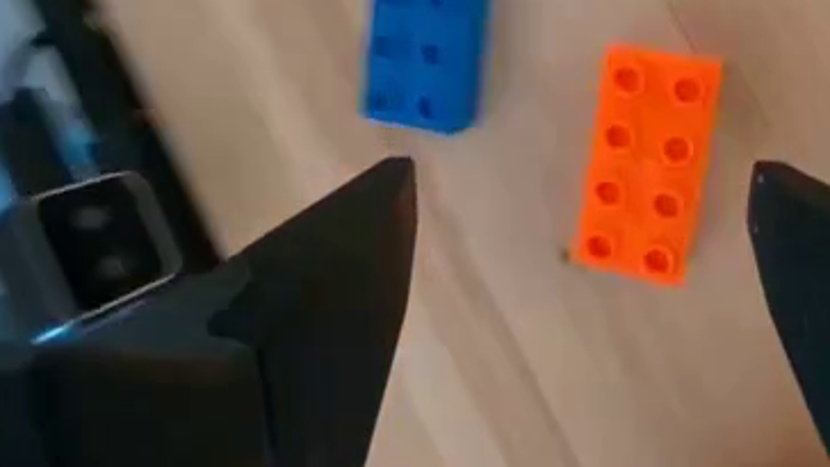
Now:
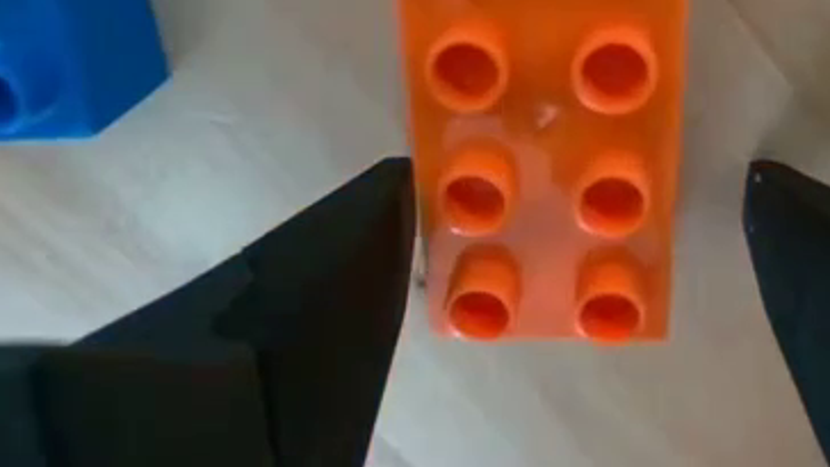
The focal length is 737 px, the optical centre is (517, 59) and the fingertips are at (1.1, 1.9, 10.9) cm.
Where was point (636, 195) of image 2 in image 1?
[677, 204]
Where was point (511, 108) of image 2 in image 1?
[633, 156]
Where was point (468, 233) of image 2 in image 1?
[601, 207]
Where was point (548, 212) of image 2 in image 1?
[638, 204]
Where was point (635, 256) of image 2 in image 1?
[672, 233]
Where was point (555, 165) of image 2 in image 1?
[645, 184]
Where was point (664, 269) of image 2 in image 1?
[683, 241]
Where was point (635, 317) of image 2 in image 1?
[667, 265]
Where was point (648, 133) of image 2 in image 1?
[686, 178]
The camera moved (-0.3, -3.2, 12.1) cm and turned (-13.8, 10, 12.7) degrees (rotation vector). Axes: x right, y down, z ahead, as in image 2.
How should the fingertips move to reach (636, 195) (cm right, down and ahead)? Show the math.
In image 1: (677, 204)
Lens distortion: small
With the camera's turn undone = (677, 204) rotated by (13.8, -10, -12.7) degrees = (553, 1)
Shift in y = 1 − 195 = -194 px
Pixels from centre = 1 − 59 = -58 px
Depth = (focal length × move down − pixels from centre × move ahead) / shift = (737 × (-3.2) − (-58) × 12.1) / (-194) = (-2358.4 − (-701.8)) / (-194) = -1656.6 / (-194) = 8.5 cm
Right of the camera = (x − centre x) × depth / focal length = (636 − 517) × 8.5 / 737 = 1.4 cm
Down from the camera = (y − centre y) × depth / focal length = (195 − 59) × 8.5 / 737 = 1.6 cm
Offset = (right, down, depth) − fingertips = (1.4, 1.6, 8.5) − (1.1, 1.9, 10.9) = (0.3, -0.3, -2.4) cm
Would closing now pinch that exact spot? maybe
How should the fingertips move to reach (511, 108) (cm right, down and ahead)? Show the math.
In image 1: (633, 156)
Lens distortion: small
With the camera's turn undone = (633, 156) rotated by (13.8, -10, -12.7) degrees = (502, -35)
Shift in y = -35 − 108 = -143 px
Pixels from centre = -35 − 59 = -94 px
Depth = (focal length × move down − pixels from centre × move ahead) / shift = (737 × (-3.2) − (-94) × 12.1) / (-143) = (-2358.4 − (-1137.4)) / (-143) = -1221 / (-143) = 8.5 cm
Right of the camera = (x − centre x) × depth / focal length = (511 − 517) × 8.5 / 737 = -0.1 cm
Down from the camera = (y − centre y) × depth / focal length = (108 − 59) × 8.5 / 737 = 0.6 cm
Offset = (right, down, depth) − fingertips = (-0.1, 0.6, 8.5) − (1.1, 1.9, 10.9) = (-1.2, -1.3, -2.4) cm
Would closing now pinch that exact spot? no
